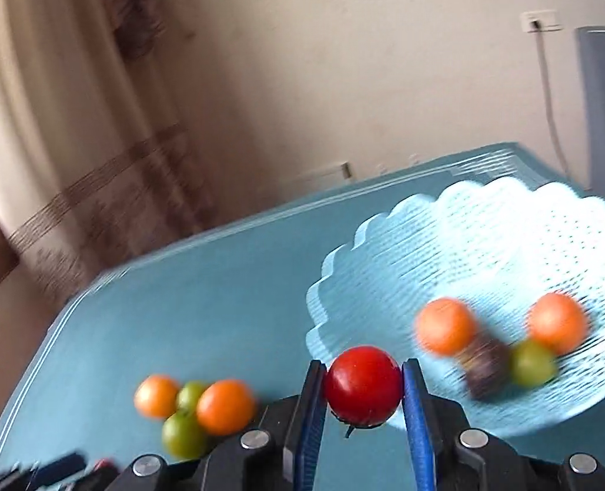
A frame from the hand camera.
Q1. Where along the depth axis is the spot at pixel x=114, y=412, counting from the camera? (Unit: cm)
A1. I'd estimate 29.6 cm.

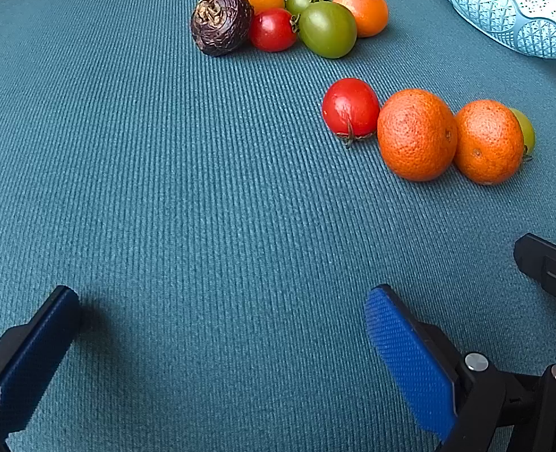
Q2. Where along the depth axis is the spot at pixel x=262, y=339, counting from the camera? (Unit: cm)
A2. I'd estimate 10.7 cm.

